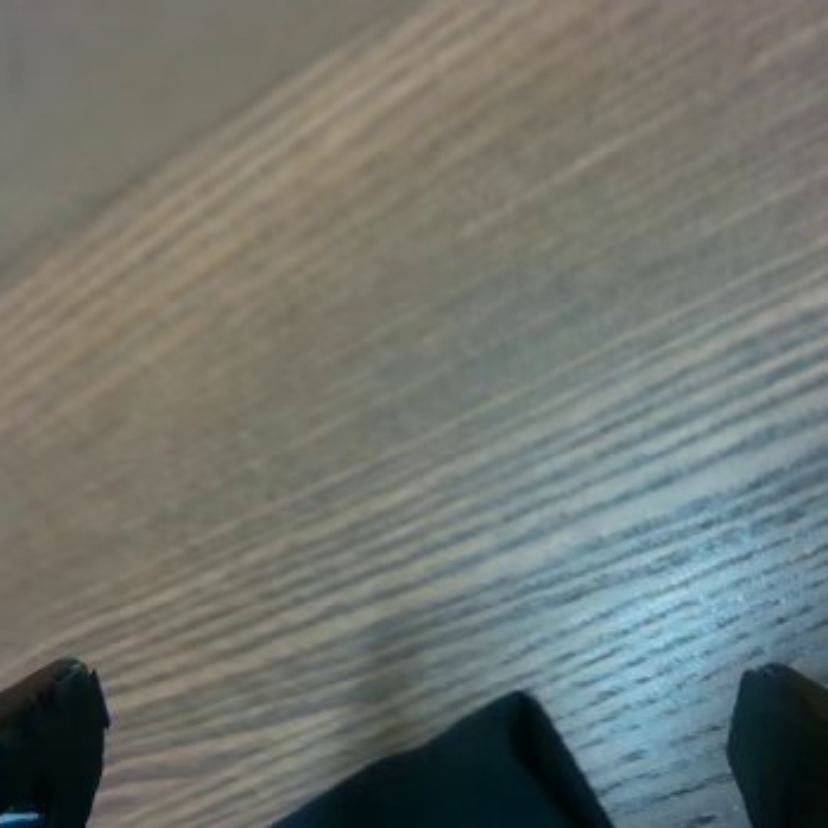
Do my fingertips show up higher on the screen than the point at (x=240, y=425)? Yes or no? No.
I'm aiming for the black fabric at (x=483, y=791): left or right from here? The black fabric at (x=483, y=791)? right.
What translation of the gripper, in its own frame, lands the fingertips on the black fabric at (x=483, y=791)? Move 1.2 centimetres to the right, 4.6 centimetres down and 2.6 centimetres forward.
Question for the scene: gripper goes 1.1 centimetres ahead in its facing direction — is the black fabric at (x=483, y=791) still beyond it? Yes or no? yes
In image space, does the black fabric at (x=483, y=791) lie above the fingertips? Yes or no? No.
